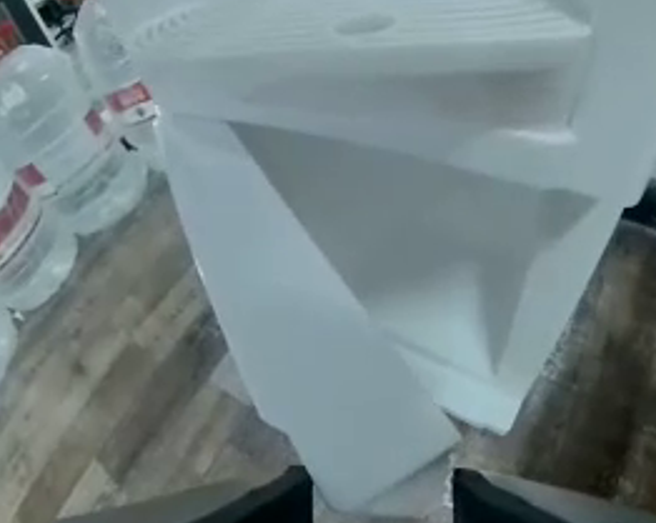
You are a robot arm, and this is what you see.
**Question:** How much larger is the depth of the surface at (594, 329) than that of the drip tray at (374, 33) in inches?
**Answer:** 12.8

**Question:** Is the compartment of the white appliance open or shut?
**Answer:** The compartment is open.

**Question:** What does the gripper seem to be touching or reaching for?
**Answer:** Its dark fingertips are at the lower end of a flat white panel, though it's hard to tell whether they are actually gripping it.

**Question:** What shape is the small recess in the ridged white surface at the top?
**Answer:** It is oval.

